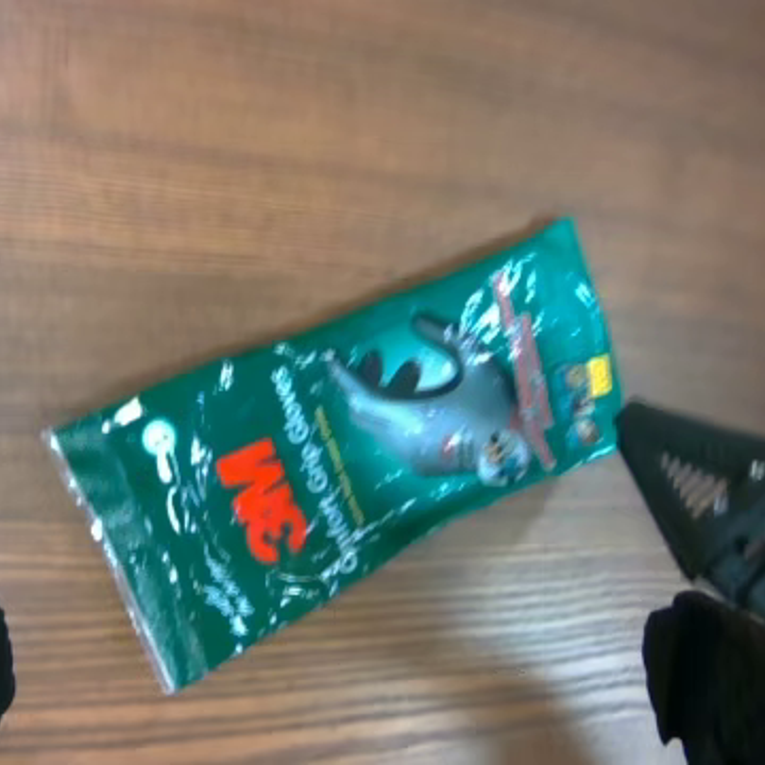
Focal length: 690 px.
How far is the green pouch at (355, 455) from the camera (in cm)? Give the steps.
Real size ≈ 28.8 cm
Edge pixels: (108, 562), (609, 345)
Apparent size = sqrt((609 - 108)^2 + (562 - 345)^2) = 546 px
Depth = focal length * real size / apparent size = 690 * 28.8 / 546 = 36.4 cm
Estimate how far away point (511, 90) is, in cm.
36.9
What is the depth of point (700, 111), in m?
0.409
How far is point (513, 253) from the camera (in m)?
0.366
